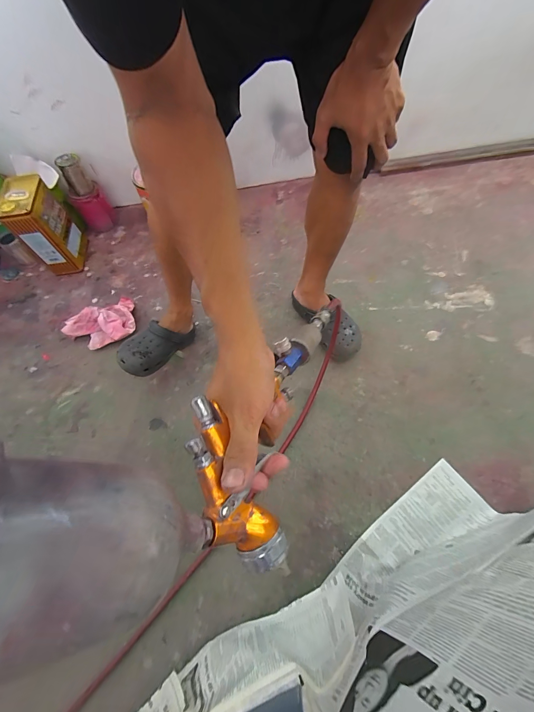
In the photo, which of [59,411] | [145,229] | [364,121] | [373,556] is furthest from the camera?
[145,229]

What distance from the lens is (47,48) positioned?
33.17 inches

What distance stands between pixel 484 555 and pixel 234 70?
86.8 cm

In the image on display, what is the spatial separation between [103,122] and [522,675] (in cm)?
148.7

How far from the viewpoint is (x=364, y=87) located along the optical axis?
16.42 inches

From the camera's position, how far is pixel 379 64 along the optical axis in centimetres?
40.2

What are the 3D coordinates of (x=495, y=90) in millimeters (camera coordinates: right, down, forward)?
(872, -1015, 1160)

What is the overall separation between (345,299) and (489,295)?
0.442 m

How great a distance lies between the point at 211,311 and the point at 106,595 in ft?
0.700

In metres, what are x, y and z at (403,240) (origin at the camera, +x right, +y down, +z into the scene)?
(0.464, -0.392, 1.033)

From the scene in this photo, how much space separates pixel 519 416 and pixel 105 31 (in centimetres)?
100.3

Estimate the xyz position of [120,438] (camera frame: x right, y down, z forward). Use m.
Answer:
(-0.384, 0.216, 0.794)

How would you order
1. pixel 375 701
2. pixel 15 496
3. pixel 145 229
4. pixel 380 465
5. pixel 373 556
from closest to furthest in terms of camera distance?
pixel 15 496, pixel 375 701, pixel 373 556, pixel 380 465, pixel 145 229

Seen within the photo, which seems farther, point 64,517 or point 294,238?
point 294,238

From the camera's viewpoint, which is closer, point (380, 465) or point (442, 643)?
point (442, 643)

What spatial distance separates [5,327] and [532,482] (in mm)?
1545

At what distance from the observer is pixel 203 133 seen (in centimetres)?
27.5

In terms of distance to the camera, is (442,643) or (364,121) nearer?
(442,643)

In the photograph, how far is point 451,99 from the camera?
3.757 feet

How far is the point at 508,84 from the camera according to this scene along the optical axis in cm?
115.4

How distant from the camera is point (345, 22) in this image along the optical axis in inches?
16.16

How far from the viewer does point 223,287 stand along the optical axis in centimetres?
28.0

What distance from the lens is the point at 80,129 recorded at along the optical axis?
0.952m
